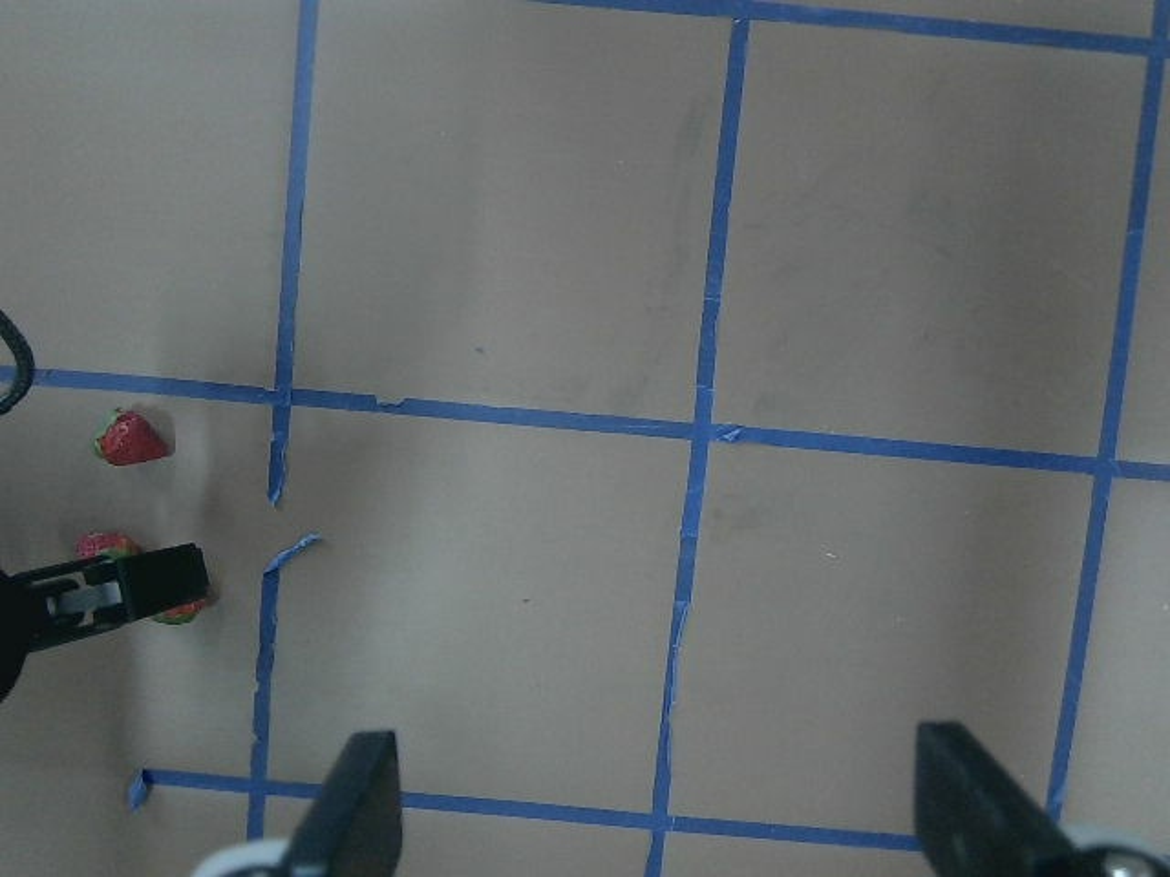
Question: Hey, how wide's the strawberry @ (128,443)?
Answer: about 28 millimetres

